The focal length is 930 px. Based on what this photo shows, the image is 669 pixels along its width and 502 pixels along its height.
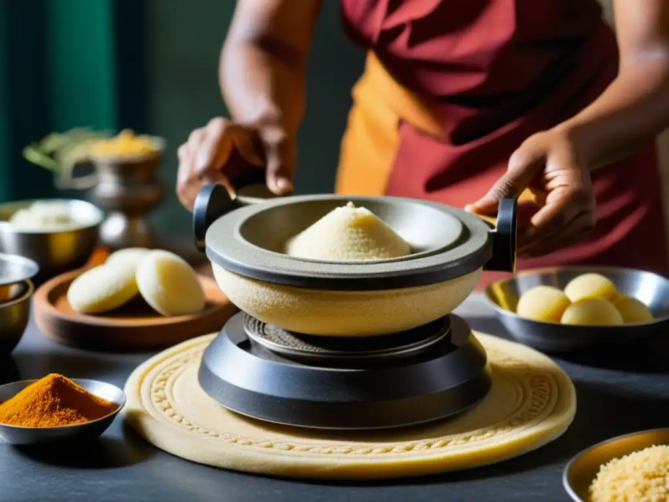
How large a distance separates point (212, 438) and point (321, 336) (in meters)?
0.15

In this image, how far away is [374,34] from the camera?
1.68m

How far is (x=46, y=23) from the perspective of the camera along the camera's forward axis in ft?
9.46

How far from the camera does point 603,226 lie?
1.70 metres

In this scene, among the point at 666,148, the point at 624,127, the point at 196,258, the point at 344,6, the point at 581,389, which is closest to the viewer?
the point at 581,389

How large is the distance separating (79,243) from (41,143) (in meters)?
1.37

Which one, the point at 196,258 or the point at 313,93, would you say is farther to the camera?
the point at 313,93

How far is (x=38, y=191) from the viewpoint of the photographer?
307 cm

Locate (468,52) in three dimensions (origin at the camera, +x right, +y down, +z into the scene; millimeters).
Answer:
(231, -341, 1608)

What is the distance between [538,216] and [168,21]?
7.36 ft

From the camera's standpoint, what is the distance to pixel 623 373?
1.12 m

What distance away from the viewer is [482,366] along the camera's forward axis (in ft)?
3.31

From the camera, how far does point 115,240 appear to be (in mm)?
2158

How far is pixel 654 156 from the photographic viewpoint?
1.79 m

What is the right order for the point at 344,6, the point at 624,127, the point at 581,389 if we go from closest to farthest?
the point at 581,389
the point at 624,127
the point at 344,6

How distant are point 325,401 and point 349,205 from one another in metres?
0.22

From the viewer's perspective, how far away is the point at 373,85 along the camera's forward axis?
1.84 meters

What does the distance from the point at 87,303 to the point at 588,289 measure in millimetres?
669

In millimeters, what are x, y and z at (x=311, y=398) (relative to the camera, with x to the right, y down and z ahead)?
(-23, 144, 912)

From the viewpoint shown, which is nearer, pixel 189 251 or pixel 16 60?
pixel 189 251

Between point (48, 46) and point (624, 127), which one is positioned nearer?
point (624, 127)

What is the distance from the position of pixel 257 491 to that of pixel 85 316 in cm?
52

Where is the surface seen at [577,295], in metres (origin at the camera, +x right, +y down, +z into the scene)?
(0.32, 0.06, 1.23)
